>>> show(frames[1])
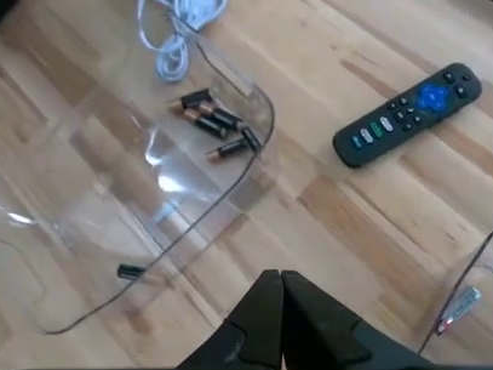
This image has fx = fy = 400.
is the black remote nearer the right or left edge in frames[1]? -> Right
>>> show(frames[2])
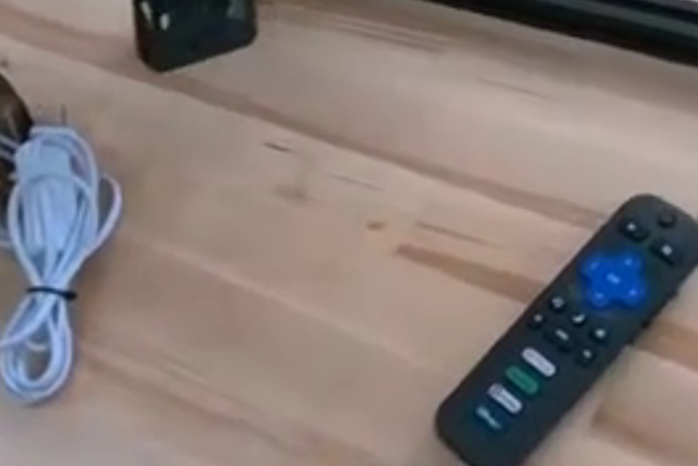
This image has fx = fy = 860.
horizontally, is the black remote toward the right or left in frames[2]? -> Right
